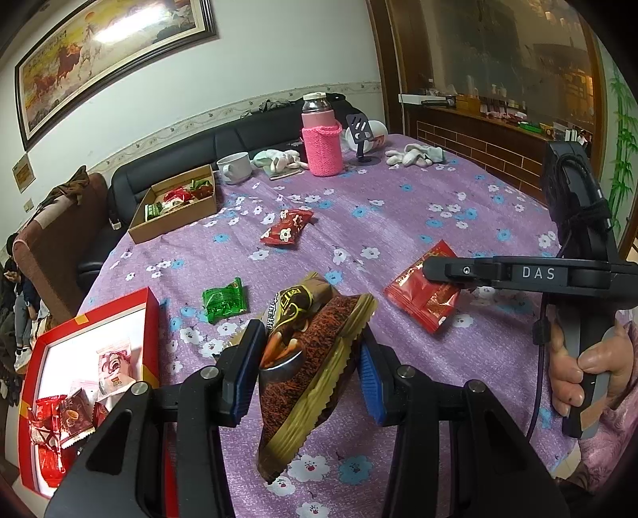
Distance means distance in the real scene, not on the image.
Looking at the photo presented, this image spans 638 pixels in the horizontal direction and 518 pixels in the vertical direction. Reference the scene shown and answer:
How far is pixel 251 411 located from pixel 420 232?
296 mm

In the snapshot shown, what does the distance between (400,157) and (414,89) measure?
1218 millimetres

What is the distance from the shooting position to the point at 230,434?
0.493ft

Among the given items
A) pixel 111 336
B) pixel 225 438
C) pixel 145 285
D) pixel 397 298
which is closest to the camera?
pixel 225 438

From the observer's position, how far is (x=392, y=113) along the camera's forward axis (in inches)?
59.33

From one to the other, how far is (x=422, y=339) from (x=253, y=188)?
0.480 metres

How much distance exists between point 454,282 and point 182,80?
1938mm

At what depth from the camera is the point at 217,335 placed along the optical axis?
23.8 centimetres

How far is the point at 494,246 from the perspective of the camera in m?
0.261

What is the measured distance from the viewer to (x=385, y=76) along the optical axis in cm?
133.4

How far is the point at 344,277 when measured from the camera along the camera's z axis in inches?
10.81

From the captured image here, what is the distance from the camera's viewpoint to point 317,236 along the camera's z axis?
0.337 meters

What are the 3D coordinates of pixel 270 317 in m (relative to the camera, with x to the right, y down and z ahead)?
(-0.016, 0.025, 0.108)

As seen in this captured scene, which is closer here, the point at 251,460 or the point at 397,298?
the point at 251,460

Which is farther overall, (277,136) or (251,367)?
(277,136)

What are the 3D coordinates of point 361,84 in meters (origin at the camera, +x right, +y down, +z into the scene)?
(0.440, -1.443, 1.591)

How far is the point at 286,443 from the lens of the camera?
0.070 m

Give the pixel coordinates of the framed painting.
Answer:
(112, 56)
